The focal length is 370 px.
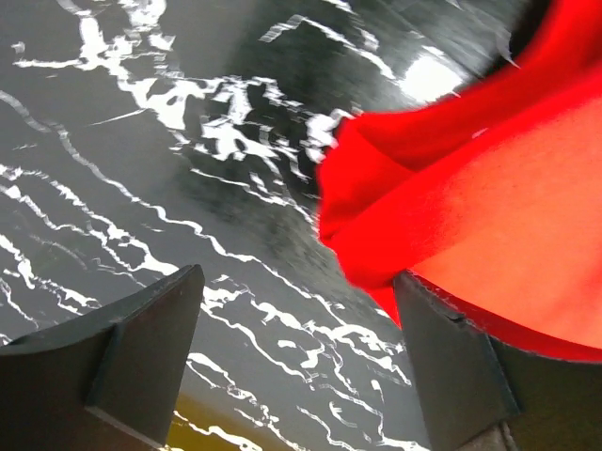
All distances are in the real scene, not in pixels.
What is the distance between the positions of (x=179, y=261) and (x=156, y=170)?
5.9 centimetres

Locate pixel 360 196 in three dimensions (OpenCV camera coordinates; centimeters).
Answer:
(2.9, -1.6, 18.3)

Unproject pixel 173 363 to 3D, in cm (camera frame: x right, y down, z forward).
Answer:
(-4.2, 4.4, 11.8)

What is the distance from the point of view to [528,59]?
0.157 m

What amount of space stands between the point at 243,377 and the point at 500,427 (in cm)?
22.1

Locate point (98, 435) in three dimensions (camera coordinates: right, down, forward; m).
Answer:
(-0.044, 0.044, 0.078)

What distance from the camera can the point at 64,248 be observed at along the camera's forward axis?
0.241 metres

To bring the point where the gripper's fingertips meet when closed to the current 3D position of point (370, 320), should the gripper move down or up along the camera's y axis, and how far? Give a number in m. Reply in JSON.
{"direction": "down", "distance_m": 0.039}

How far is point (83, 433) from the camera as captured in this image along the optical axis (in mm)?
73

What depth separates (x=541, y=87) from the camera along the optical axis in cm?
15.9

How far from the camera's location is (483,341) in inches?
3.08

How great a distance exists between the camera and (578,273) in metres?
0.174

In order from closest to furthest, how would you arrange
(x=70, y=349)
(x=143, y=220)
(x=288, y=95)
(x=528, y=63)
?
(x=70, y=349)
(x=528, y=63)
(x=288, y=95)
(x=143, y=220)

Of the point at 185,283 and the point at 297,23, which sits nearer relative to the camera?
the point at 185,283

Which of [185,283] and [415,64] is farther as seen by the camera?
[415,64]

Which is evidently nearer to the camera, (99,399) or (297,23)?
(99,399)

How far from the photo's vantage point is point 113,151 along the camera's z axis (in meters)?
0.211

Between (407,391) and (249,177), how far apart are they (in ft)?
0.591

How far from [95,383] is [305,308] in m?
0.168

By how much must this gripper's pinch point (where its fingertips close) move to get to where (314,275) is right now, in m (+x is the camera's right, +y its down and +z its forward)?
(0.009, 0.009, 0.076)

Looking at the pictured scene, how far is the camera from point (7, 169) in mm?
224

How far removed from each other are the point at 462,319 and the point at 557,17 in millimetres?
139

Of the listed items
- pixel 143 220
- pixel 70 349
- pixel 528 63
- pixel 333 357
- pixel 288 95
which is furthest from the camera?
pixel 333 357

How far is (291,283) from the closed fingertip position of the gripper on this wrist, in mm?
82

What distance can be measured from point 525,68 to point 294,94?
0.105 metres

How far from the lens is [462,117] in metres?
0.173

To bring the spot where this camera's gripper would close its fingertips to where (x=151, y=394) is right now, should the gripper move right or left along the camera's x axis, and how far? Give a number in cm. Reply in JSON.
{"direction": "left", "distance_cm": 4.0}
